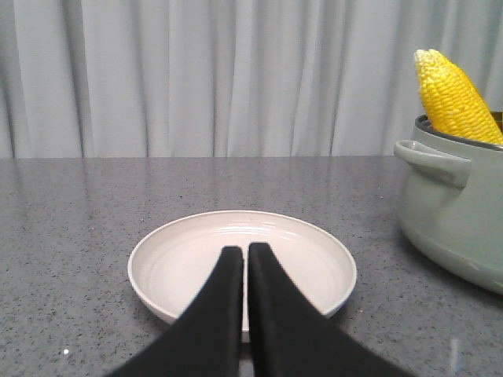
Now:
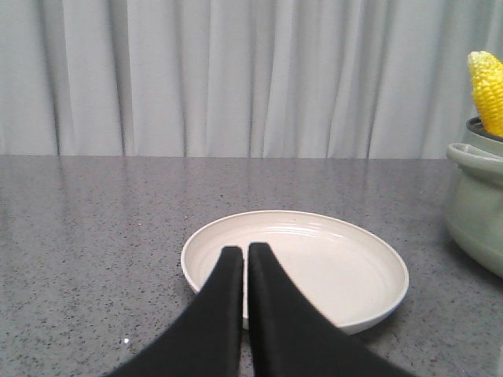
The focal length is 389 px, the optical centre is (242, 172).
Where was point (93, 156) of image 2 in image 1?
[50, 158]
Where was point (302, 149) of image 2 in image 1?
[267, 148]
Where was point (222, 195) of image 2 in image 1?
[181, 196]
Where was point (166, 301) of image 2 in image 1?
[112, 309]
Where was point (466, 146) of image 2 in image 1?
[413, 143]
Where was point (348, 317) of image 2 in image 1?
hidden
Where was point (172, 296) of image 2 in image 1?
[119, 303]
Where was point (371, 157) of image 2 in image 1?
[333, 154]
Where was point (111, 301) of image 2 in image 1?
[53, 311]
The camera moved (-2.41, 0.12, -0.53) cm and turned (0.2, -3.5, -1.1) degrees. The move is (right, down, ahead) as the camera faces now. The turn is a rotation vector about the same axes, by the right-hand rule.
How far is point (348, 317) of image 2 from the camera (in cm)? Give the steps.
Match in image 1: hidden, so can't triangulate
Depth ≈ 30.7 cm
